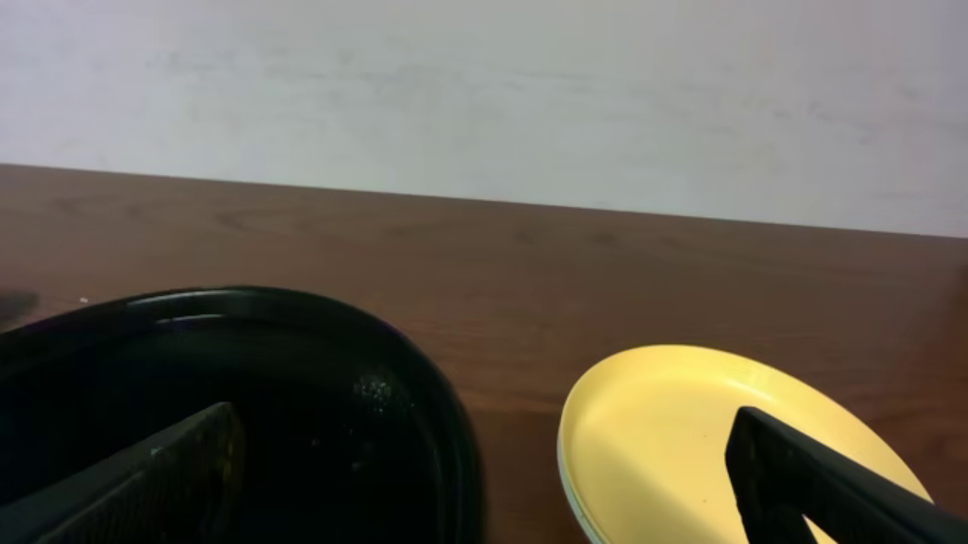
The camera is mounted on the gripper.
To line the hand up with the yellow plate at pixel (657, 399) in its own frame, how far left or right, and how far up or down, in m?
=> right: 0.117 / down: 0.142
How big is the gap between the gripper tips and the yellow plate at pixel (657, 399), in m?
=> 0.264
